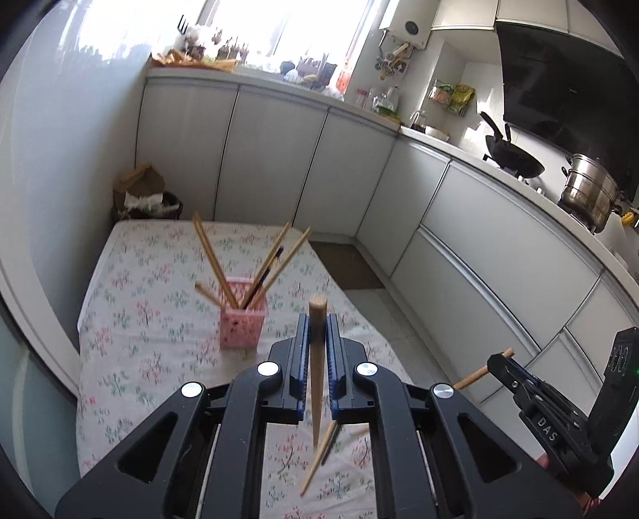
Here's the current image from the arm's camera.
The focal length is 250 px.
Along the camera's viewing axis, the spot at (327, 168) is 43.8 inches out.
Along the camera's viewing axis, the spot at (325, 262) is 50.3 inches out.
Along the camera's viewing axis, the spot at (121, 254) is 17.2 inches out.
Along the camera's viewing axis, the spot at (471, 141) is 48.0 inches out.
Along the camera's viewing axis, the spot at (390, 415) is 2.1 inches out.
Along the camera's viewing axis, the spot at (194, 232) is 23.7 inches out.
